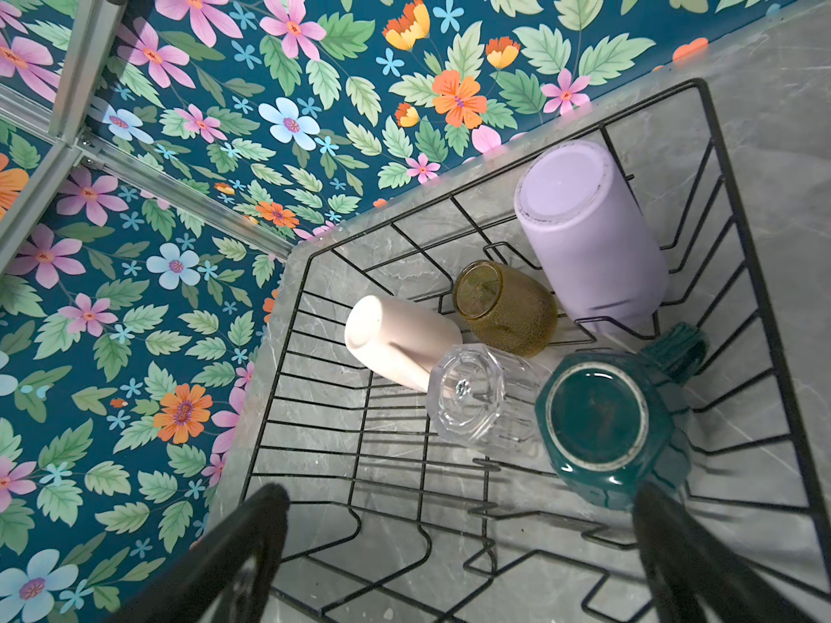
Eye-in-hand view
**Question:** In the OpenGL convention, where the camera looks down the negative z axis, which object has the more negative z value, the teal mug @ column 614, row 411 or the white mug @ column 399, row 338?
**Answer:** the white mug

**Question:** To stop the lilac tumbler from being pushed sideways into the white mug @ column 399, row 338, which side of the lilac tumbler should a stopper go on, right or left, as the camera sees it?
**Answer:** left

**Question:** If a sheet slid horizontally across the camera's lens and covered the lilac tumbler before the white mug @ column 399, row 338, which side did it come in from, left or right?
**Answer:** right

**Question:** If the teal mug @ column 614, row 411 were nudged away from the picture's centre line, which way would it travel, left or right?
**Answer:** right

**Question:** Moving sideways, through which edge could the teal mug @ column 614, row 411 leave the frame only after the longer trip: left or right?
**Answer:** left

